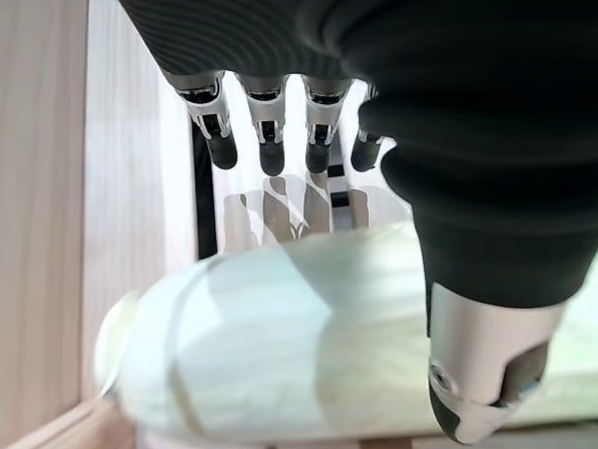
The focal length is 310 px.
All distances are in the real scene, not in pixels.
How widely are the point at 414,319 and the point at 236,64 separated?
0.099 metres

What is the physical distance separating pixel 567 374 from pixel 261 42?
0.139 meters

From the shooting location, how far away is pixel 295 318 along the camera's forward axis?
115mm

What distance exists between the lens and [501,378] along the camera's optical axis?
0.074m

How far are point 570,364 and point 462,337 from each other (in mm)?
64

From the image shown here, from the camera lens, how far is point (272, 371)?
107mm

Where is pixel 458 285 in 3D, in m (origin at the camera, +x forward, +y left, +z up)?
(0.071, -0.036, -0.014)

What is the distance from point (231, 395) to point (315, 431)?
0.030 metres

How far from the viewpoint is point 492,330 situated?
0.070 metres

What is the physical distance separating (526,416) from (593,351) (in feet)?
0.104

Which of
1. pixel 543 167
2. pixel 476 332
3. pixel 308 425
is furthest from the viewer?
pixel 308 425

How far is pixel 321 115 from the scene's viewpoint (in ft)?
0.491

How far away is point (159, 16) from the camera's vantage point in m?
0.069

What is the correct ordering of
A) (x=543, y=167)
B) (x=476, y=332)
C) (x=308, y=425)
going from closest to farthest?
(x=543, y=167) → (x=476, y=332) → (x=308, y=425)

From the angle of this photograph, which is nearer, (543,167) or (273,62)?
(543,167)

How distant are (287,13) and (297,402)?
109 mm

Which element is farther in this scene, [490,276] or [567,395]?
[567,395]

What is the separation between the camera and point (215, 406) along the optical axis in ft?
0.341

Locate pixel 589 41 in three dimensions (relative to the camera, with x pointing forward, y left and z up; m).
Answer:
(0.042, -0.038, 0.024)

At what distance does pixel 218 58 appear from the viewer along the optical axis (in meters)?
0.083

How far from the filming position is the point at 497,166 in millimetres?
54

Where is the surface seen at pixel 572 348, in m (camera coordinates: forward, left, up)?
(0.105, -0.093, -0.042)

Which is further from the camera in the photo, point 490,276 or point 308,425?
point 308,425
